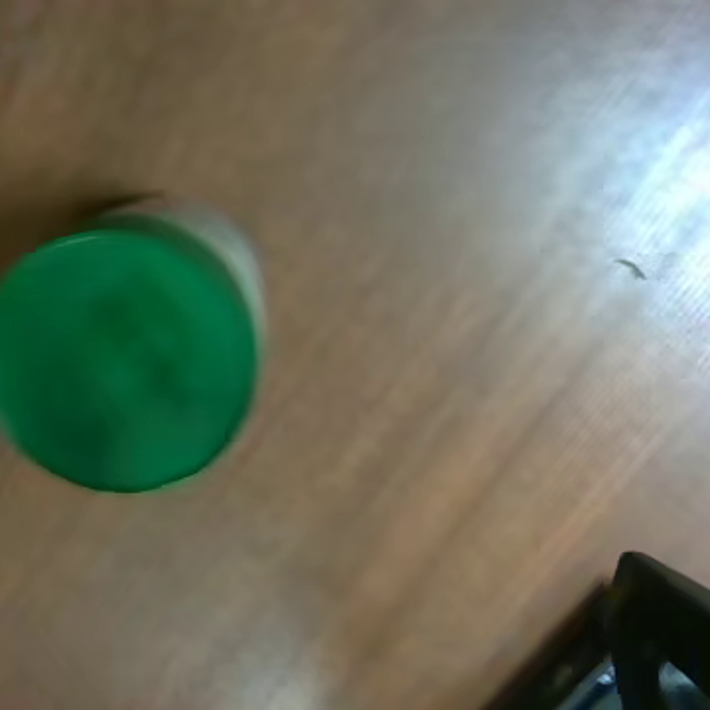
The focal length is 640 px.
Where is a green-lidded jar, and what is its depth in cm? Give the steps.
Pixel: (123, 316)
Endpoints: (70, 237), (196, 471)
Size in pixels = √((196 − 70)² + (471 − 237)²) = 266 px
True size ≈ 6.2 cm
Depth = focal length × true size / size in pixels = 640 × 6.2 / 266 = 14.9 cm
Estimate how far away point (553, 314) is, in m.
0.23
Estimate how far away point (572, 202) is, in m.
0.22
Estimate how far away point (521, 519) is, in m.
0.26
